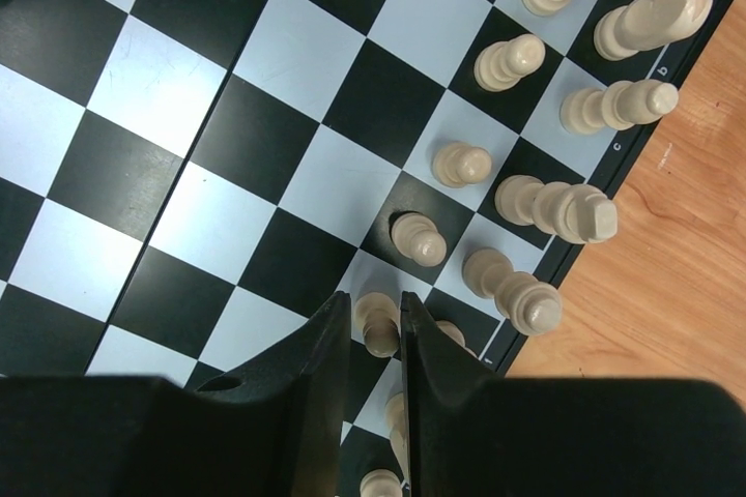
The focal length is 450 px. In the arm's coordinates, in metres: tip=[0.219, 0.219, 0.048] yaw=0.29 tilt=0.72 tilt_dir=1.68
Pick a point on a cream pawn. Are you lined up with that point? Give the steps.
Cream pawn: pixel (378, 324)
Where the gripper would land if lowered straight down: (373, 298)
Offset right in the picture ≈ 0.000 m
Offset up in the picture ≈ -0.005 m
Picture right, in the arm's axes = (cos(yaw), sin(yaw)) = (cos(0.29), sin(0.29)) = (0.958, 0.286)
Picture up, in the arm's axes = (-sin(yaw), cos(yaw)) = (-0.286, 0.958)
Move = offset right · picture right + offset up · picture up = 0.000 · (0.958, 0.286) + (-0.005) · (-0.286, 0.958) = (0.001, -0.005) m
Goal = tip + move = (0.219, 0.219) + (0.001, -0.005) = (0.220, 0.214) m
Distance to move = √(0.001² + (-0.005)²) = 0.005 m
Lined up (within 0.02 m)? 0.005 < 0.02, so yes
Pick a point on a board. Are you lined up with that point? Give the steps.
Board: pixel (218, 136)
Where the gripper would land if lowered straight down: (373, 298)
Offset right in the picture ≈ -0.050 m
Offset up in the picture ≈ 0.056 m
Picture right, in the arm's axes = (cos(yaw), sin(yaw)) = (cos(0.29), sin(0.29)) = (0.958, 0.286)
Picture up, in the arm's axes = (-sin(yaw), cos(yaw)) = (-0.286, 0.958)
Move = offset right · picture right + offset up · picture up = -0.050 · (0.958, 0.286) + 0.056 · (-0.286, 0.958) = (-0.064, 0.039) m
Goal = tip + move = (0.219, 0.219) + (-0.064, 0.039) = (0.155, 0.258) m
Distance to move = √((-0.064)² + 0.039²) = 0.075 m
Lined up (within 0.02 m)? 0.075 ≥ 0.02, so no
